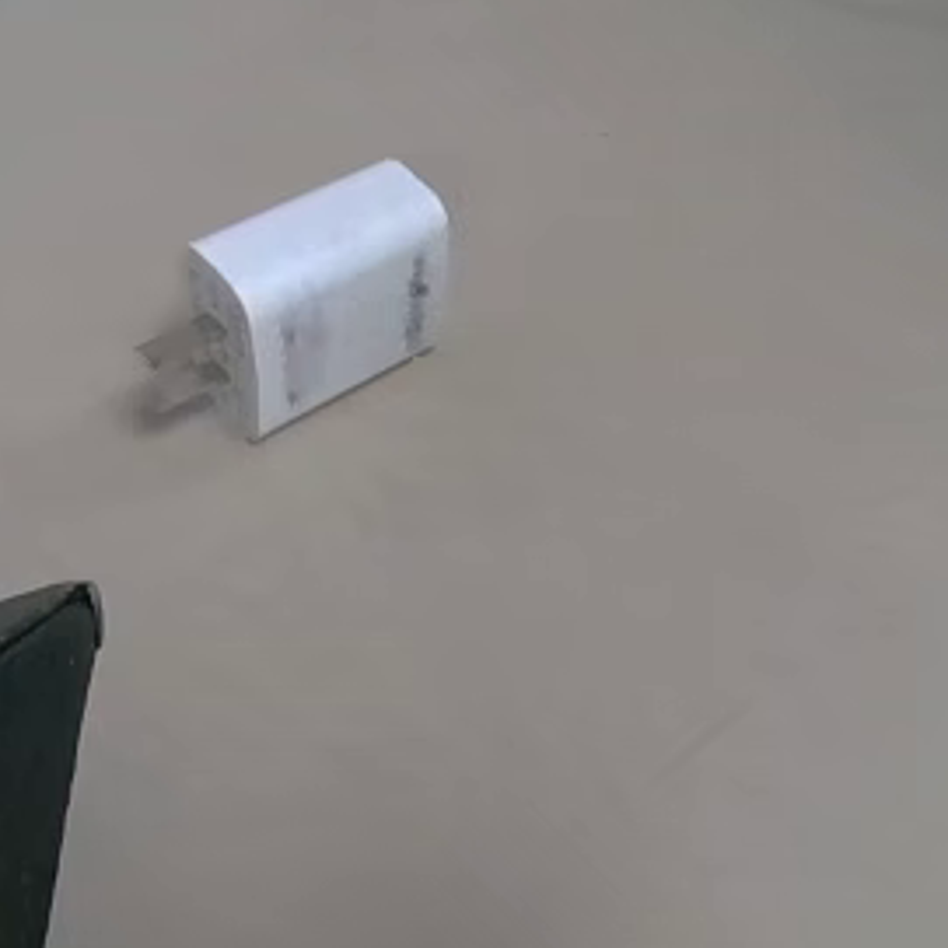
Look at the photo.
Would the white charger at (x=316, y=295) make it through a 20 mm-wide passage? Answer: Nope.
